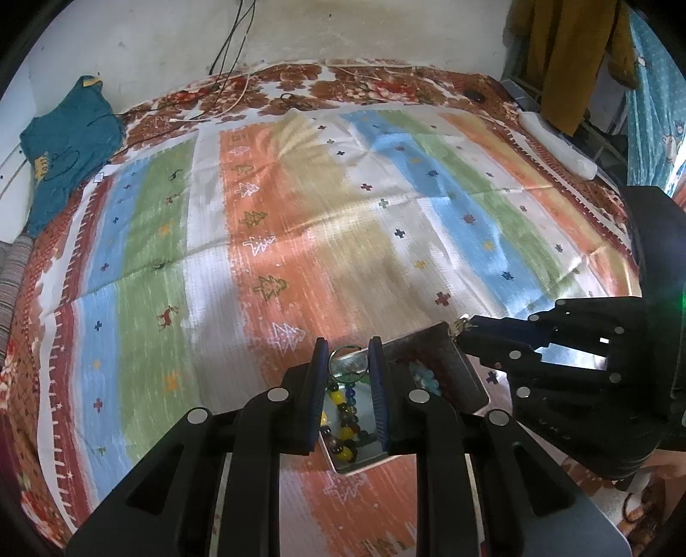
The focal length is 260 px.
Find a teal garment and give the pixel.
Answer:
(64,146)

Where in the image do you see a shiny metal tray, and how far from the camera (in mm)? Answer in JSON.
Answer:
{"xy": [465, 381], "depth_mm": 207}

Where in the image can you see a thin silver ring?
(348,365)

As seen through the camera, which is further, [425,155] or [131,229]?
[425,155]

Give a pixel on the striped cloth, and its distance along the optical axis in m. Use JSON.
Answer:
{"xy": [300, 214], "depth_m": 0.366}

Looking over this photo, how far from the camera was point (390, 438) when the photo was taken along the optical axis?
0.203ft

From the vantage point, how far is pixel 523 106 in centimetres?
79.0

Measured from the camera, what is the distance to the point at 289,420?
0.07m

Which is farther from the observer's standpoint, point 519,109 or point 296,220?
point 519,109

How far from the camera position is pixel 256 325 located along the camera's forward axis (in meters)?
0.27

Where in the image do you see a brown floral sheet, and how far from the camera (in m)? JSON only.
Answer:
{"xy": [386, 82], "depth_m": 0.720}

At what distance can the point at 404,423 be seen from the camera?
0.07 meters

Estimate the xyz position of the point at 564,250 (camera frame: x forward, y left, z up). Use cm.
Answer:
(40.1, -44.0, 6.7)

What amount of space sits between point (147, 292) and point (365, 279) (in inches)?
11.39

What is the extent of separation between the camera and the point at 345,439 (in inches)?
8.33

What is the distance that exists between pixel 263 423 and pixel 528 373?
0.401 ft

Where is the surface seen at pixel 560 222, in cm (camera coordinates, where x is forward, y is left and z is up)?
(45.5, -49.6, 14.0)

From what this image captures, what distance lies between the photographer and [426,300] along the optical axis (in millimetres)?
311

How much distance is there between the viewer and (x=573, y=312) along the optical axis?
0.405 ft

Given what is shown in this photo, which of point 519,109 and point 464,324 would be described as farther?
point 519,109

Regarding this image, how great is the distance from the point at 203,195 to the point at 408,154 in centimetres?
40.6

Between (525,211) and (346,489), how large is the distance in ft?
1.88
